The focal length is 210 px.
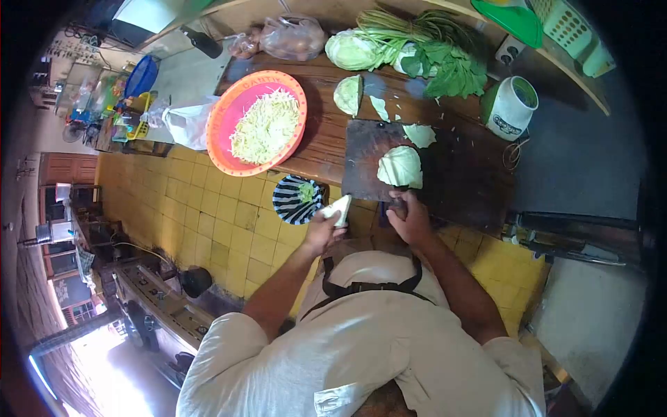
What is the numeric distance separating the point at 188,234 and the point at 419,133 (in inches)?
84.16

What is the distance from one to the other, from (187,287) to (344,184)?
202.4 cm

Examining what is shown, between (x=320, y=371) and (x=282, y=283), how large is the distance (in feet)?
0.90

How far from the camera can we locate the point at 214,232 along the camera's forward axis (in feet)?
5.64

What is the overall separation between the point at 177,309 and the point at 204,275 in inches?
27.91

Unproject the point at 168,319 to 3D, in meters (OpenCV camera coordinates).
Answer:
(-1.068, 0.668, 1.014)

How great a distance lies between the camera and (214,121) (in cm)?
55.2

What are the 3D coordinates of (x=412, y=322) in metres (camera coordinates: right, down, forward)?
(0.103, 0.126, 0.226)

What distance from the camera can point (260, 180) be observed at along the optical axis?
5.109 ft

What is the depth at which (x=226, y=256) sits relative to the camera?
5.660ft

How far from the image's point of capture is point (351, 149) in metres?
0.60

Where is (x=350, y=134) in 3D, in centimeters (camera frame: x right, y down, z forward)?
(6.7, -25.5, 60.1)

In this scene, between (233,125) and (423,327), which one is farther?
(233,125)

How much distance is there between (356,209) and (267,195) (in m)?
0.68

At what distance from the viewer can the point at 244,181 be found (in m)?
1.61

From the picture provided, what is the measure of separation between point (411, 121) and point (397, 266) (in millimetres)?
462

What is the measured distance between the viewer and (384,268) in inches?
13.86

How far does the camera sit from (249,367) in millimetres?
187

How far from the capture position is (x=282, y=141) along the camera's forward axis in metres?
0.58
